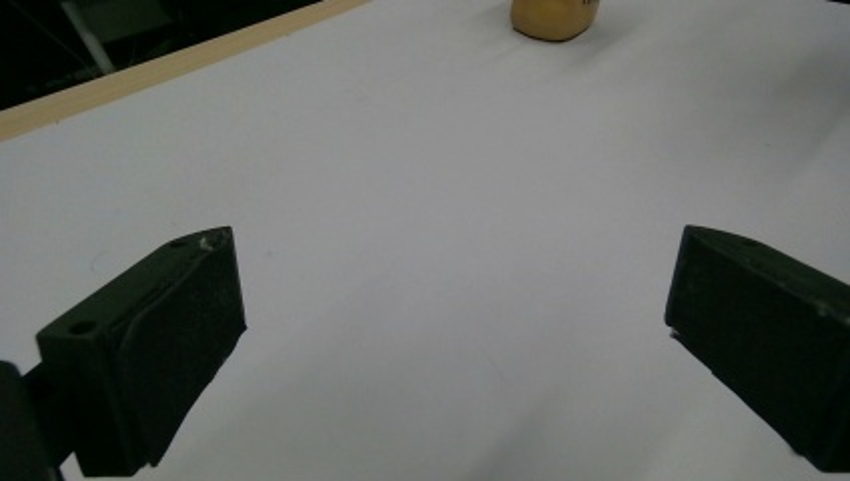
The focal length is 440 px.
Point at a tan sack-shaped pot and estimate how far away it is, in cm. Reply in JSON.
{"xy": [562, 25], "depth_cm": 36.3}
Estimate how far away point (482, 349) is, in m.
0.19
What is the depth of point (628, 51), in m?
0.37
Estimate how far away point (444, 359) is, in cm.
18.4
